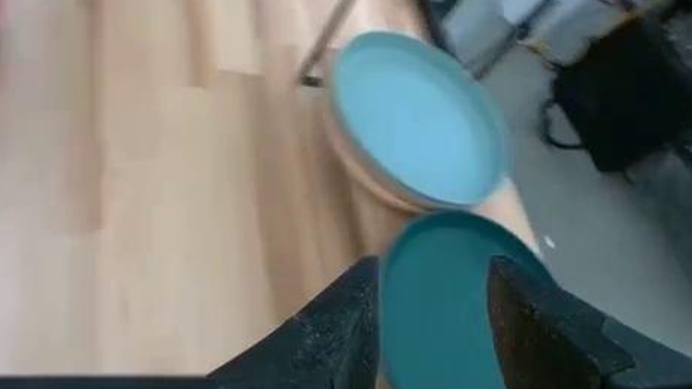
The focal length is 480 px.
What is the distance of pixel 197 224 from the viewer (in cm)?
37.5

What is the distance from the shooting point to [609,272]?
2.09 m

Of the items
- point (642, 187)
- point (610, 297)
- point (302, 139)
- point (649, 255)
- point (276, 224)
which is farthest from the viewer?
point (642, 187)

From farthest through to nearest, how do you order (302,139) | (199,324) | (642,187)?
(642,187), (302,139), (199,324)

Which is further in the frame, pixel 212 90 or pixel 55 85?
pixel 212 90

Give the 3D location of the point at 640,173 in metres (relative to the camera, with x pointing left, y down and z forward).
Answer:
(-1.759, -0.124, 2.713)

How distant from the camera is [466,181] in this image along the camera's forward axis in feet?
1.49

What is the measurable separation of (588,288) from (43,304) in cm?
208.5

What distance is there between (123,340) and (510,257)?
0.33 m

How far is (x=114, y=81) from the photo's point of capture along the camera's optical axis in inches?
15.86

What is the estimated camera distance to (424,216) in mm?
405

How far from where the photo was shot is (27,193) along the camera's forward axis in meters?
0.33

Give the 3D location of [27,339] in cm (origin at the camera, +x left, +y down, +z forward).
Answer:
(18.3, 8.4, 29.7)

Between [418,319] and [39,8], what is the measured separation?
389 millimetres

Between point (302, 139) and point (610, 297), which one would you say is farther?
point (610, 297)

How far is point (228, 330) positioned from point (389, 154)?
20.0 cm

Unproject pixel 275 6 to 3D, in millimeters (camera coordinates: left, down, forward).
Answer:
(77, -207, 540)

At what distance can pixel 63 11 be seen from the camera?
0.41 metres

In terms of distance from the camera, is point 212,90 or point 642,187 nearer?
point 212,90

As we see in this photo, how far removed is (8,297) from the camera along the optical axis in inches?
11.89

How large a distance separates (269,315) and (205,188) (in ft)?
0.37

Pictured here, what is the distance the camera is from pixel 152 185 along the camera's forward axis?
1.228ft

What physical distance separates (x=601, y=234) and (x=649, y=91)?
28.71 inches
